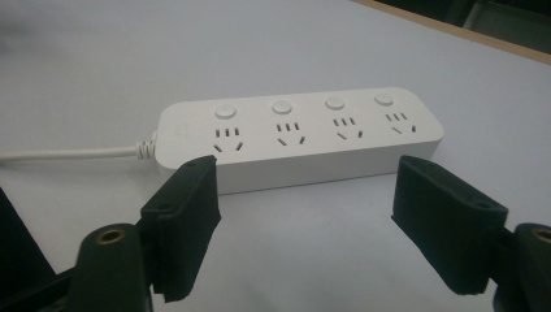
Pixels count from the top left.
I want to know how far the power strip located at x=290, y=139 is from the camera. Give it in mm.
~184 millimeters
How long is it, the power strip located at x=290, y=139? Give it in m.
~0.196 meters
